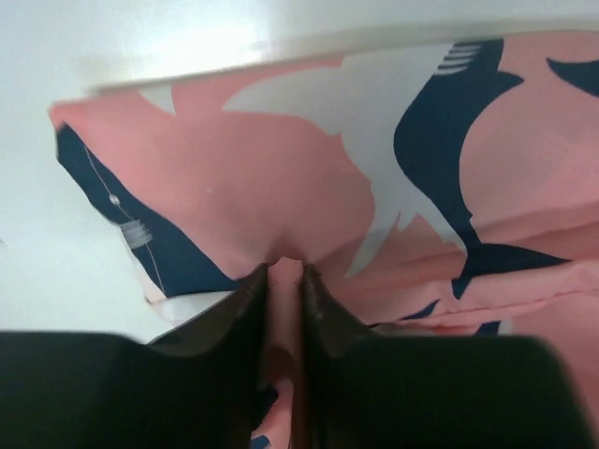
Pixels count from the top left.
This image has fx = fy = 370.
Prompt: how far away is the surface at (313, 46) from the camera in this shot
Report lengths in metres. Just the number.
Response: 0.125

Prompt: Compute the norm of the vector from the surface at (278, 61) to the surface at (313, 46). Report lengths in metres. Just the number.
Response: 0.013

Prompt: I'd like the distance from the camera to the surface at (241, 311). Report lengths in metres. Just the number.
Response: 0.092

